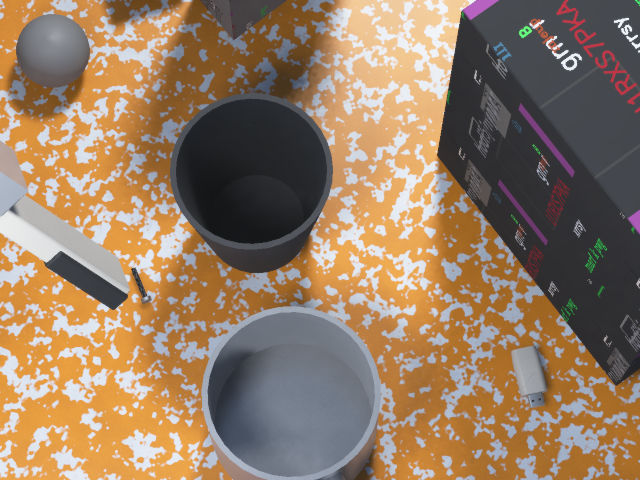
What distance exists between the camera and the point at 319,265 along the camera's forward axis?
1.19m

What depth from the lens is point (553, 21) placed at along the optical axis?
98.4 centimetres

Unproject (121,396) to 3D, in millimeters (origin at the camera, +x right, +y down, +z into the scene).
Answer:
(-105, 83, 1171)

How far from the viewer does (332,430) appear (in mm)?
1162

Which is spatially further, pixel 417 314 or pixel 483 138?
pixel 417 314

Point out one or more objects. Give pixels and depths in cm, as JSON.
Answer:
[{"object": "cup", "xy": [252, 179], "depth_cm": 119.7}]

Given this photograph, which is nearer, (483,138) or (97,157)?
(483,138)

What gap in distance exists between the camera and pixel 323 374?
1.17m

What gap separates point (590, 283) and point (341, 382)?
15.7 centimetres

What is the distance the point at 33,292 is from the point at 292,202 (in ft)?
0.48

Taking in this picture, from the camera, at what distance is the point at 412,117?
1209 mm

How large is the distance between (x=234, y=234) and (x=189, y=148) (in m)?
0.09

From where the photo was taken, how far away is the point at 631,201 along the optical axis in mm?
963

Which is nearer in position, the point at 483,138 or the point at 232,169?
the point at 483,138

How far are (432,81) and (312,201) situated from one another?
111 millimetres

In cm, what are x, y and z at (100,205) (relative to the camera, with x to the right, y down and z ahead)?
(-11.9, -1.9, 119.7)

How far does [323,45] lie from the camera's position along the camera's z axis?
1.22m

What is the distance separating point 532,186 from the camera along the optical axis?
106.7 centimetres
